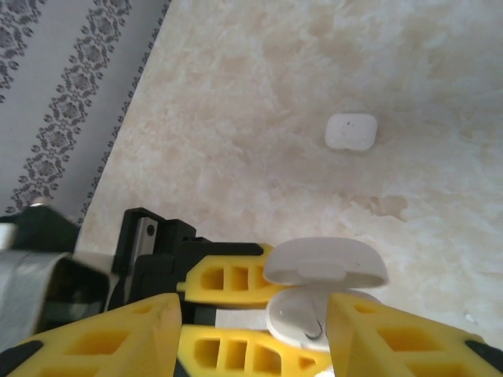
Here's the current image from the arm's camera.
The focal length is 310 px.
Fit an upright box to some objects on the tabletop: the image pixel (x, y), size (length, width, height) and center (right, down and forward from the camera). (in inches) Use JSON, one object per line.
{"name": "small white plastic case", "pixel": [357, 132], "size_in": [2.2, 1.7, 0.8], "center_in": [4.8, -2.6, 14.8]}

